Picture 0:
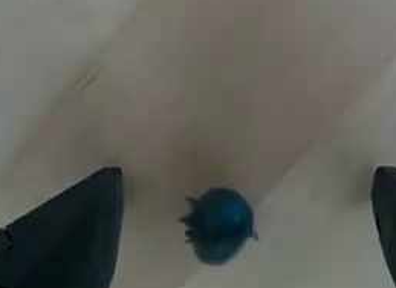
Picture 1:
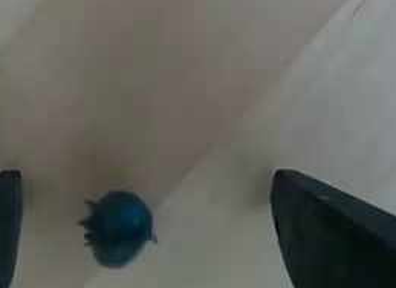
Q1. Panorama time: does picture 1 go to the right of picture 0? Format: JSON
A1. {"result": "yes"}

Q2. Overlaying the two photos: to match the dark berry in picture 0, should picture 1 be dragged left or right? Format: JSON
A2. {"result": "right"}

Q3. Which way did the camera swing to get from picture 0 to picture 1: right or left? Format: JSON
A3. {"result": "right"}

